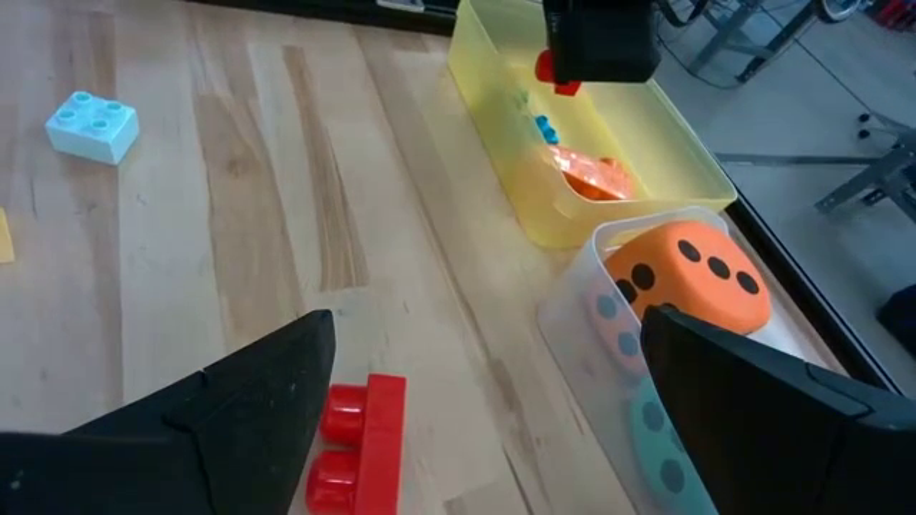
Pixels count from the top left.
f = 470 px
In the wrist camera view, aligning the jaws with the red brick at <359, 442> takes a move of 5.4 centimetres left and 9.7 centimetres down.
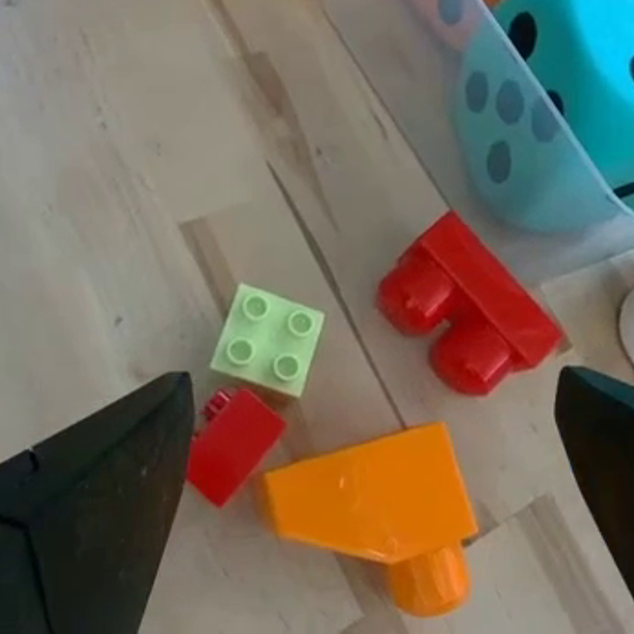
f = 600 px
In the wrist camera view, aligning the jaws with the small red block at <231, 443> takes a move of 4.2 centimetres left and 4.6 centimetres down.
